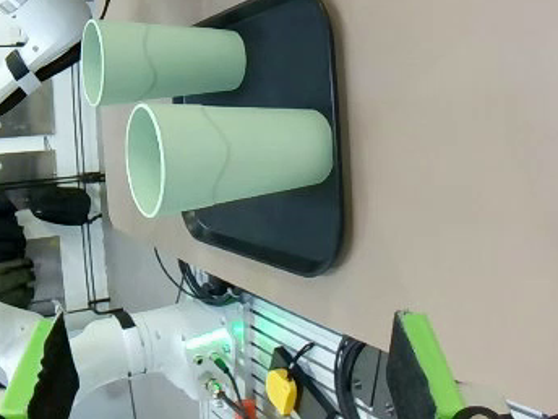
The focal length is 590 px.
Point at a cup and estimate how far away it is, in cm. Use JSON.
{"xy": [192, 155], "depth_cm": 41.6}
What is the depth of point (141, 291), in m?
3.679
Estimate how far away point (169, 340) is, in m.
0.955
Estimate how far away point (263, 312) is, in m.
0.909
